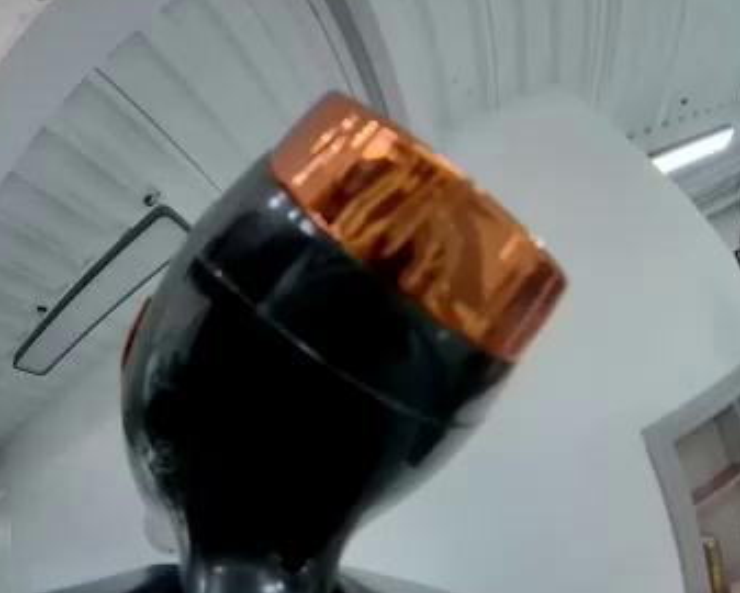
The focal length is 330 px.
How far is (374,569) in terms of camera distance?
90.1cm

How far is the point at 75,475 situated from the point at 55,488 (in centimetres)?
29.3

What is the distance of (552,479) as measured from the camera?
3.173 feet

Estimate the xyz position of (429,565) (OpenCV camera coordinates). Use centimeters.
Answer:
(25.7, 84.1, 88.7)

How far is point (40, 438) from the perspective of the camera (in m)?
1.50

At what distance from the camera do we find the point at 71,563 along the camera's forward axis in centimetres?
99.2

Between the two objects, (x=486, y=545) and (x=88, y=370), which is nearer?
(x=486, y=545)

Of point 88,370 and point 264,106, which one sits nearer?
point 264,106

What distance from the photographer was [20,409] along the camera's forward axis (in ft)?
4.79

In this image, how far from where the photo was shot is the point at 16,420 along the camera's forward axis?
148.9 cm

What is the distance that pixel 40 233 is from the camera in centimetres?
101.7

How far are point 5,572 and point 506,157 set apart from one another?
450.9 cm

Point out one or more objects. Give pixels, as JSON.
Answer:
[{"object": "hair dryer", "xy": [323, 321]}]

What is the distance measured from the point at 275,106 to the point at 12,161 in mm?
999

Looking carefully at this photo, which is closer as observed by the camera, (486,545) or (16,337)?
(486,545)

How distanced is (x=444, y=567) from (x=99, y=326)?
2.08 m

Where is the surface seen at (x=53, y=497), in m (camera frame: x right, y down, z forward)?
(-2.035, 1.230, 1.232)

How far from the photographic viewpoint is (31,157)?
2.754ft
